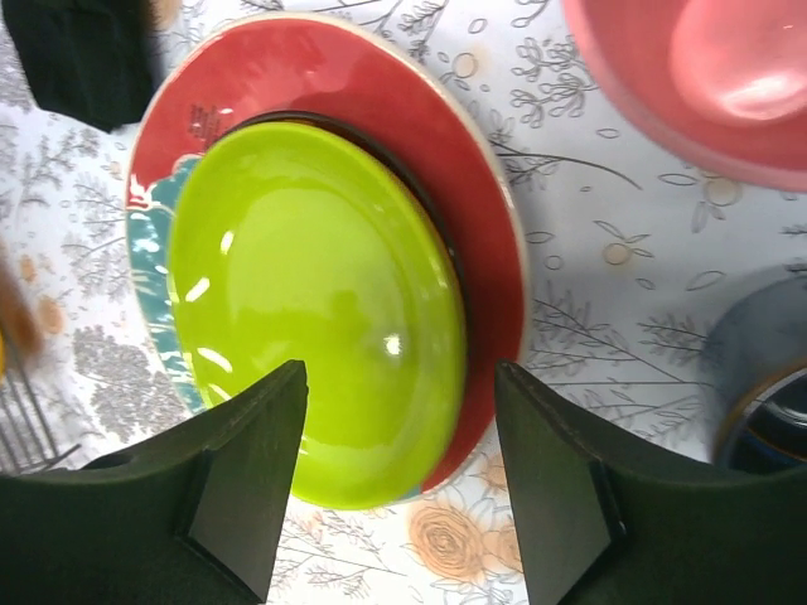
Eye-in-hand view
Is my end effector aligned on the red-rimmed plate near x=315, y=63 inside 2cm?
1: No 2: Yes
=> 1
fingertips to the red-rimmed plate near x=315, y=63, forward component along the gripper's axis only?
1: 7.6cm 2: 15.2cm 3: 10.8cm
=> 3
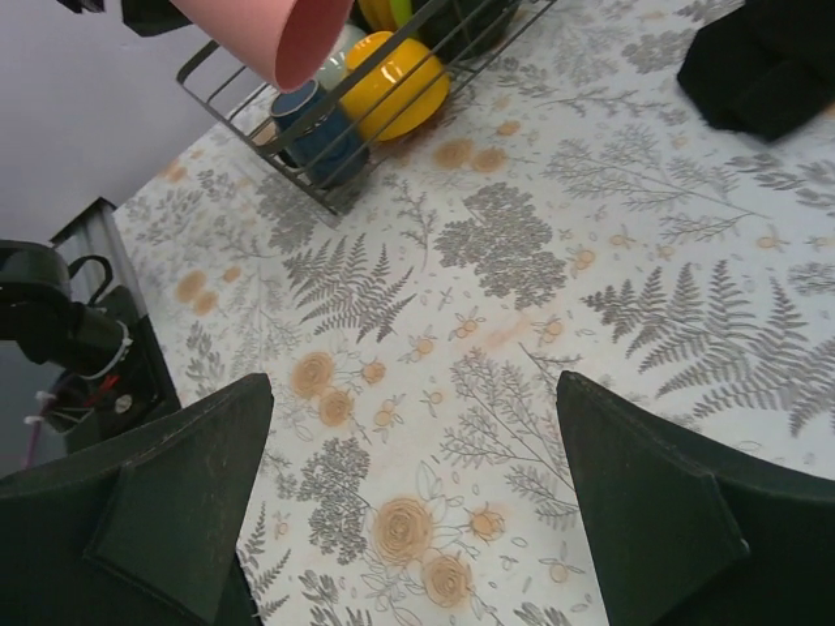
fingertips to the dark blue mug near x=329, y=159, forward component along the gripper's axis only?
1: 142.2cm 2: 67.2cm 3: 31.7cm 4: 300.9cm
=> 3
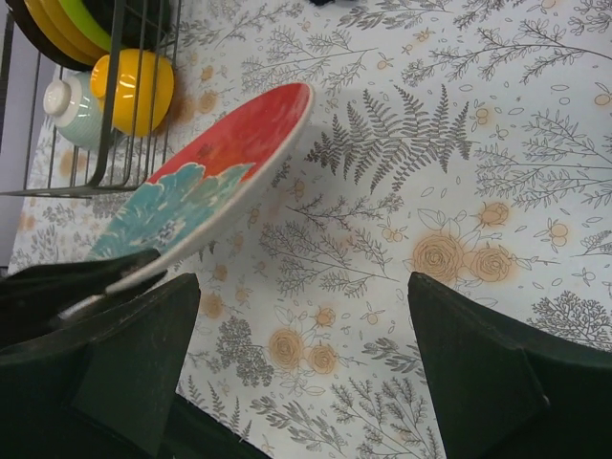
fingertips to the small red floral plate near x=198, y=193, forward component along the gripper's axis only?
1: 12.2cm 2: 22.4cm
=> 1
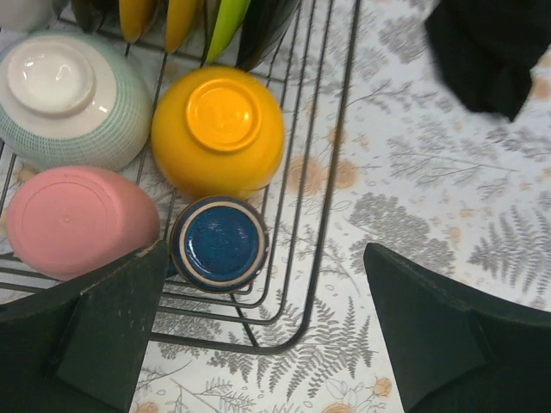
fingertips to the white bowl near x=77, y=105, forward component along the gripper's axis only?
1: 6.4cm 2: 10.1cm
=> 2
